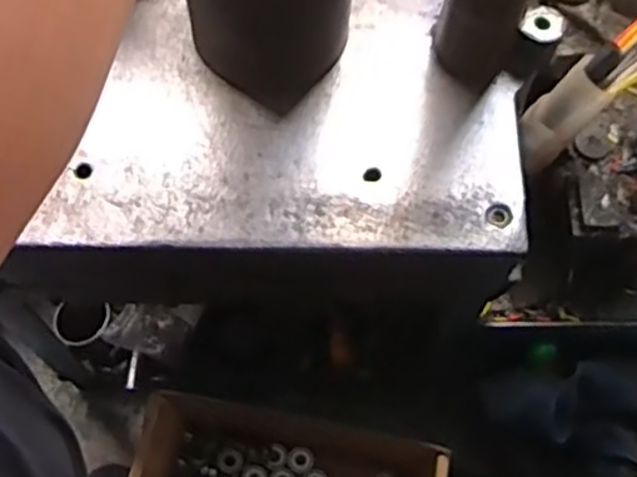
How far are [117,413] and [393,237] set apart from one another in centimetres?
51.9

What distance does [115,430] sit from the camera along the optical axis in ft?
3.056

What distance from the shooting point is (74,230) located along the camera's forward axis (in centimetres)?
56.9

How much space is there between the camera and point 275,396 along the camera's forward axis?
899 mm

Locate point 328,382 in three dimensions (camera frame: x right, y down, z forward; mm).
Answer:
(12, 172, 897)

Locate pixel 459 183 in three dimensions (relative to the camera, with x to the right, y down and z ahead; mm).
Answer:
(111, -43, 604)

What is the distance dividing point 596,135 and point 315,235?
313 millimetres

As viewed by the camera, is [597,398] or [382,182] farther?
[597,398]

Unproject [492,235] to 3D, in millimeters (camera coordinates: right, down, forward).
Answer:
(133, -1, 585)

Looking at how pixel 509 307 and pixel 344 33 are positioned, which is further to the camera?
pixel 509 307

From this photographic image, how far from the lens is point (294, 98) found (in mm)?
619

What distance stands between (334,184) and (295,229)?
1.95 inches

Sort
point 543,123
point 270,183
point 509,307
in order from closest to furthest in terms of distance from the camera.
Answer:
point 270,183, point 543,123, point 509,307

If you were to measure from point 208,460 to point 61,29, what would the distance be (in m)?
0.691

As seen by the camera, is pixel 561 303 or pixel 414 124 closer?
pixel 414 124

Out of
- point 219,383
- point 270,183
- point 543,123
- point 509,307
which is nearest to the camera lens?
point 270,183

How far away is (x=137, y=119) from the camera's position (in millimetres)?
609

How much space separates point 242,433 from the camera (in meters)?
0.892

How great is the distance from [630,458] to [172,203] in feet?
1.601

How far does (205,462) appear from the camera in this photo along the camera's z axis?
86.7 cm

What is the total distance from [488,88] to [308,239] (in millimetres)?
203

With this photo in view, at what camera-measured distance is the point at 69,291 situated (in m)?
0.656

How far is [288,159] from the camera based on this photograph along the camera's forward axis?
1.980 feet
